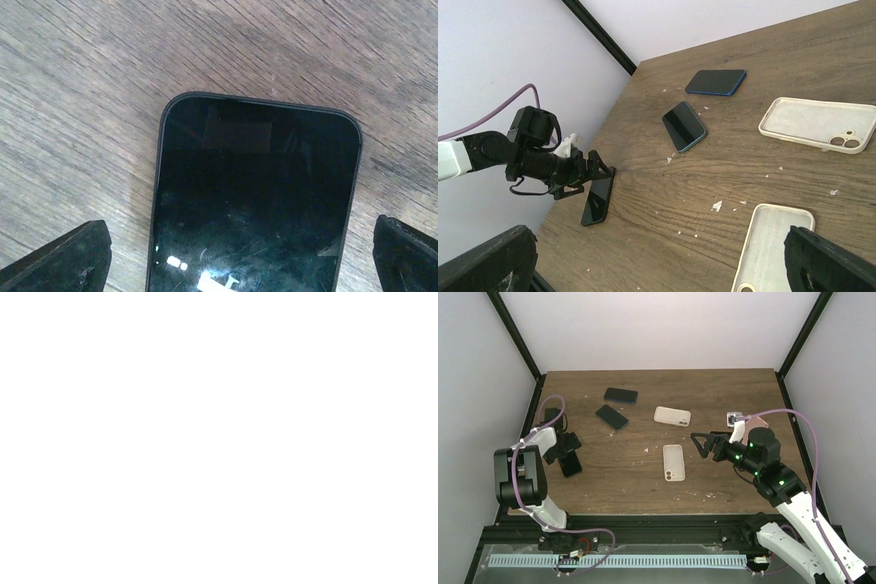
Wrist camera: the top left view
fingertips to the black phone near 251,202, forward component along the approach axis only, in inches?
0.5 inches
